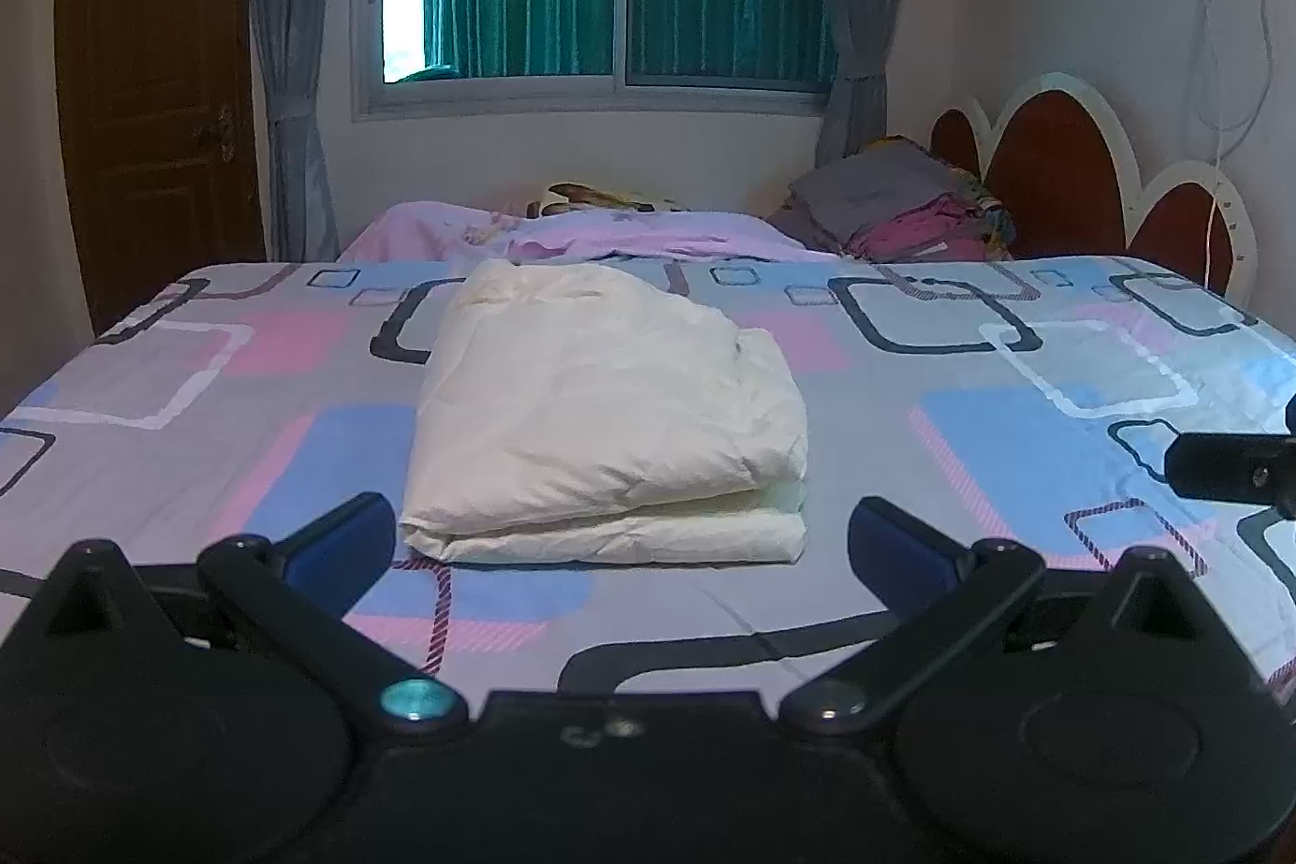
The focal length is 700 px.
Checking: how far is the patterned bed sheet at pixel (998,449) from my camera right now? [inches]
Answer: About 22.2 in
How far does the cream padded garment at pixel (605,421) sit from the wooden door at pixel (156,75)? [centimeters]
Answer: About 233.6 cm
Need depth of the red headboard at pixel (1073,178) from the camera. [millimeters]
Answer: About 1590 mm
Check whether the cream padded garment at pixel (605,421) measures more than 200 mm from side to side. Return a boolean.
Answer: True
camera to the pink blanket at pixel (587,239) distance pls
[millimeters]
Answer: About 1171 mm
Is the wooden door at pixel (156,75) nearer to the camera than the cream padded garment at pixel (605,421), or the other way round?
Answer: The cream padded garment
